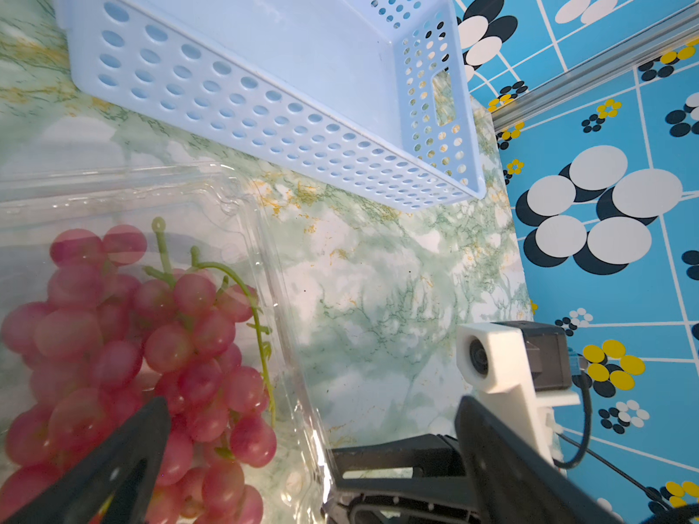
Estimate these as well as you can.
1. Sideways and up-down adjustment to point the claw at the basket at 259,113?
left: 28 mm, then up: 75 mm
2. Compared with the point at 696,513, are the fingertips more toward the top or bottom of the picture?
top
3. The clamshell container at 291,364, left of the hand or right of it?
left
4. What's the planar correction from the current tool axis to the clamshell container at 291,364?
left: 11 mm, then down: 81 mm
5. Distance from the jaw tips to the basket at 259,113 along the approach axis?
126 mm
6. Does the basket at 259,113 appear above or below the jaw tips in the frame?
above
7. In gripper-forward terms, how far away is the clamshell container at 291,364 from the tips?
93 mm
